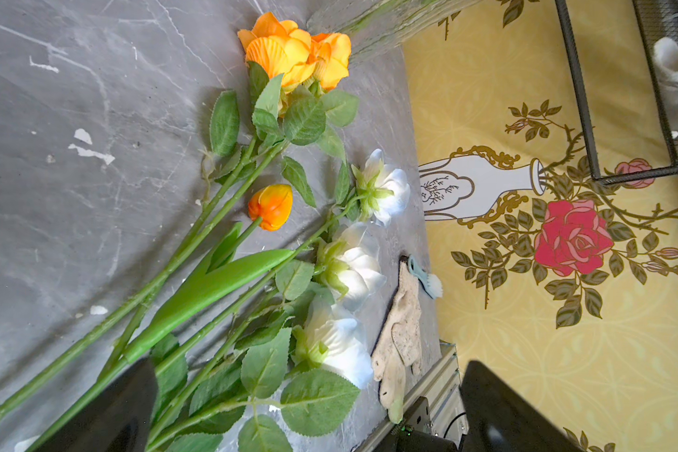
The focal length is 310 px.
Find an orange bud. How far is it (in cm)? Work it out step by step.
Pixel: (271, 202)
Opposite edges: (261, 217), (290, 186)
Apparent size = √((290 - 261)² + (217 - 186)²) = 42 px
True size ≈ 3.7 cm
Distance from the camera = focal length × true size / apparent size = 310 × 3.7 / 42 = 27.3 cm
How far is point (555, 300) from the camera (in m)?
0.56
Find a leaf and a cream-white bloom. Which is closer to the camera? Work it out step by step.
Leaf: pixel (318, 398), depth ≈ 23.1 cm
Cream-white bloom: pixel (383, 188), depth ≈ 40.5 cm
Compare the depths: 23.1 < 40.5
Answer: leaf
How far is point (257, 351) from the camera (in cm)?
23.9
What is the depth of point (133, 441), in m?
0.09
